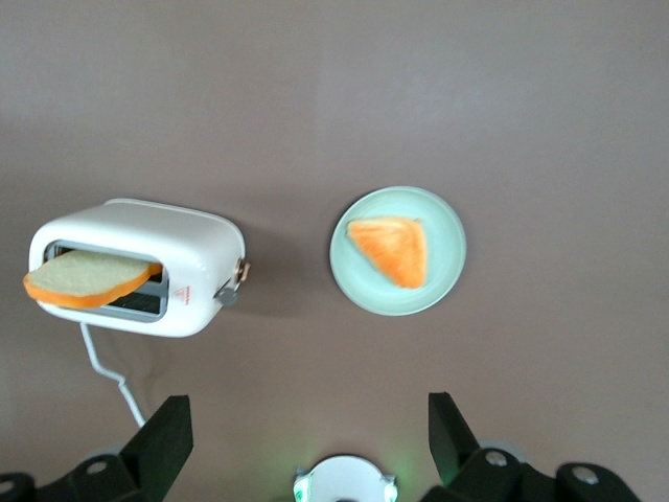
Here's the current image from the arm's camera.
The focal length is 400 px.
(1) How do the bread slice at (393, 243) and the toaster compare, which is closer to the camera?
Solution: the toaster
(2) Tell me if the bread slice at (393, 243) would slide into a 5 centimeters opening without touching the sides.
Solution: no
(3) Measure how far the toaster at (195, 245) and the bread slice at (393, 243) are from each other. (in centimetres)
Solution: 26.9 centimeters
